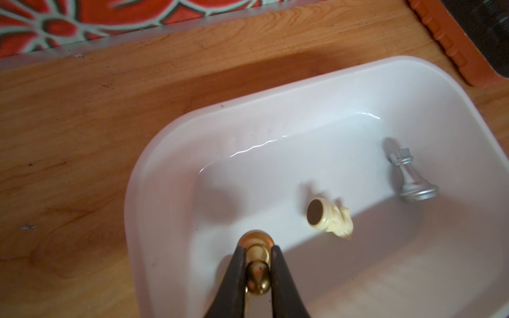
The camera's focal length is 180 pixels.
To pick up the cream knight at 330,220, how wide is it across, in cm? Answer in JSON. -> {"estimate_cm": 2.3}
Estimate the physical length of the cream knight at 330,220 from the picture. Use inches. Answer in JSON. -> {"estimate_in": 1.7}
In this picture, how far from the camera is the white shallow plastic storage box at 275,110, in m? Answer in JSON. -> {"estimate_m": 0.130}
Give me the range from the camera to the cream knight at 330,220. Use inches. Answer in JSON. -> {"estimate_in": 5.7}
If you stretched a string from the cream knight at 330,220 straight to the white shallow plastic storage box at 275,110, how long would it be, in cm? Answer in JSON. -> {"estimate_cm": 9.3}
